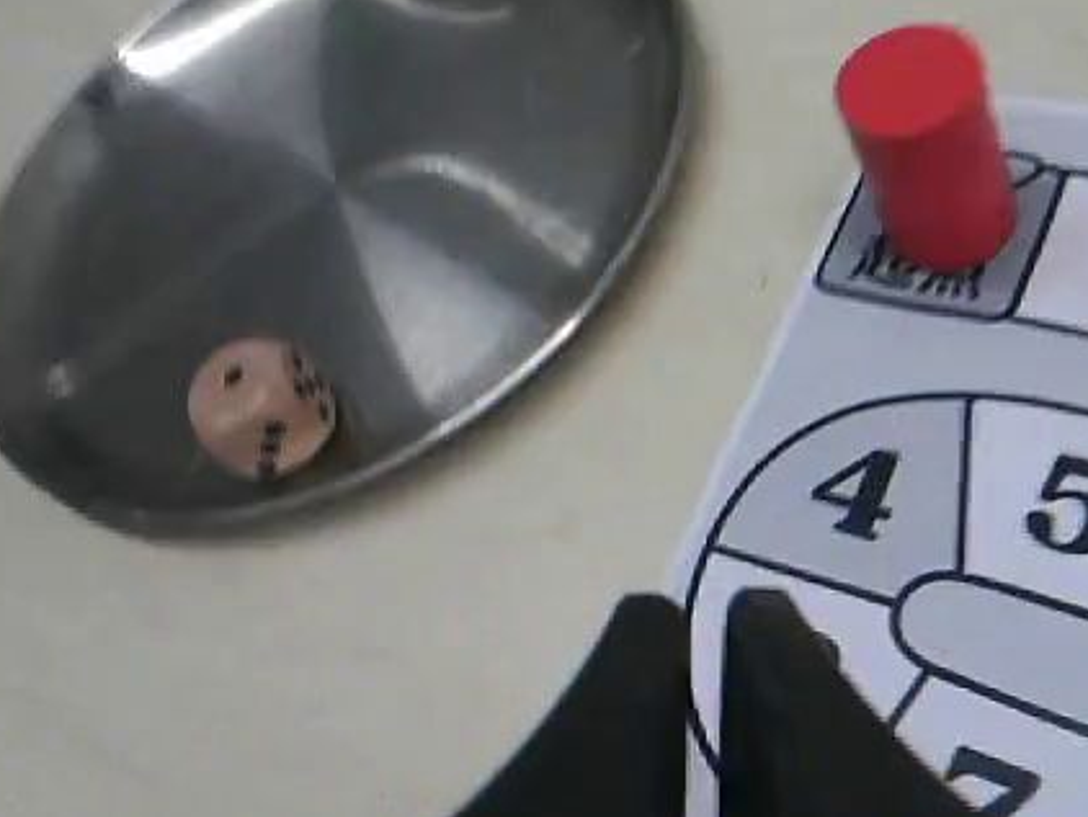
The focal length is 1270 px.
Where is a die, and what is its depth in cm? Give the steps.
Position in the image: (264, 408)
Edges: (209, 357), (311, 459)
Span in pixels = sqrt((311 - 209)^2 + (459 - 357)^2) = 144 px
Real span ≈ 3.8 cm
Distance = focal length * real span / span in pixels = 1270 * 3.8 / 144 = 33.5 cm
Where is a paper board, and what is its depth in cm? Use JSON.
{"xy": [1078, 248], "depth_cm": 32.5}
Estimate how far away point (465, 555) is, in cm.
33.5
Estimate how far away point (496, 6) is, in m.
0.442
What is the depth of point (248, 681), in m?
0.333
